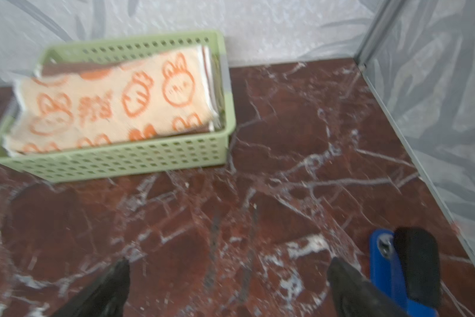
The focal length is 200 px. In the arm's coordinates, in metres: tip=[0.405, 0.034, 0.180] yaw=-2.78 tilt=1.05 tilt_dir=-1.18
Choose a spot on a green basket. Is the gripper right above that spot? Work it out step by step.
Green basket: at (195, 150)
Going straight down, the gripper lands at: (232, 282)
Offset right in the image ≈ -0.044 m
Offset up in the image ≈ 0.138 m
Image right, in the arm's axes = (cos(yaw), sin(yaw)) = (cos(-2.78), sin(-2.78)) = (-0.935, -0.354)
Image up, in the arm's axes = (-sin(yaw), cos(yaw)) = (0.354, -0.935)
Move = offset right · image right + offset up · image up = -0.044 · (-0.935, -0.354) + 0.138 · (0.354, -0.935) = (0.090, -0.113) m
Target = tip + move = (0.405, 0.034) + (0.090, -0.113) = (0.495, -0.079) m
Length of the move = √(0.090² + (-0.113)²) = 0.144 m
Lined up (within 0.02 m)? 0.144 ≥ 0.02, so no
